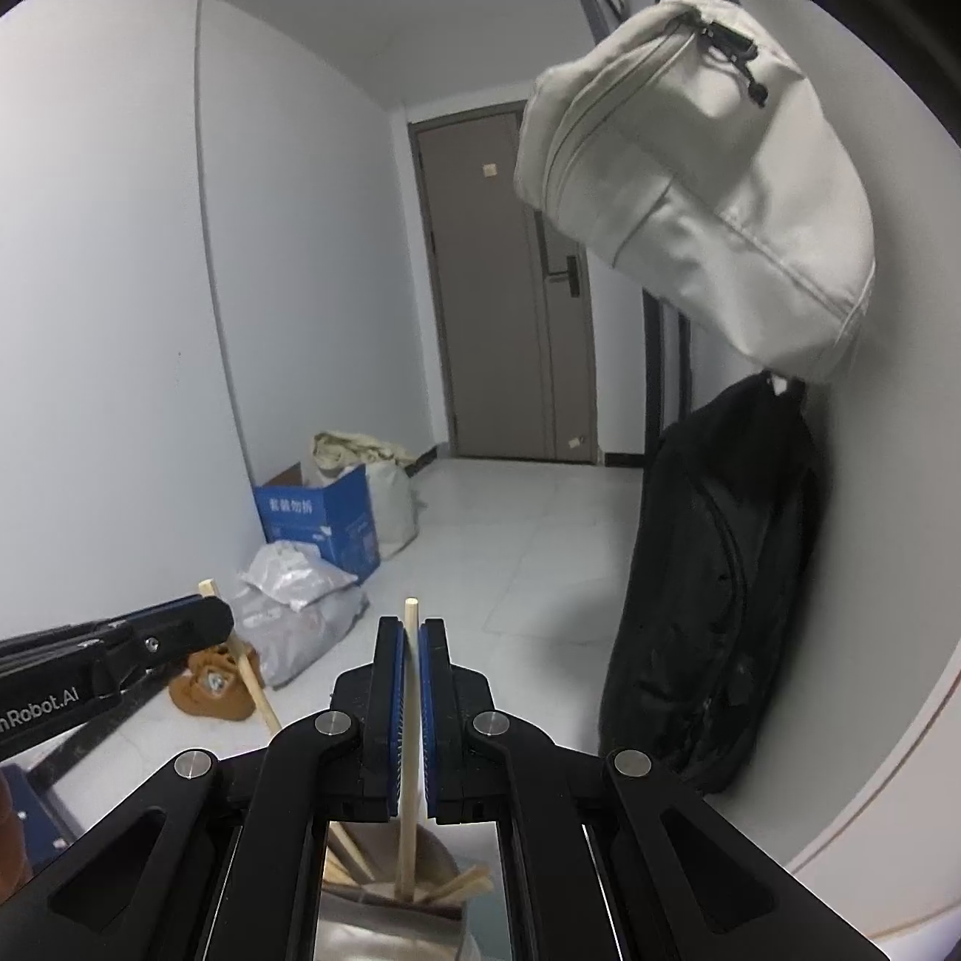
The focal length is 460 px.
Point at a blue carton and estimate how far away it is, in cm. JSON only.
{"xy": [332, 518], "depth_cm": 132.5}
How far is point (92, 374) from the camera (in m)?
0.856
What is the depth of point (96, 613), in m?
0.914
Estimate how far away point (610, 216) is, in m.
0.188
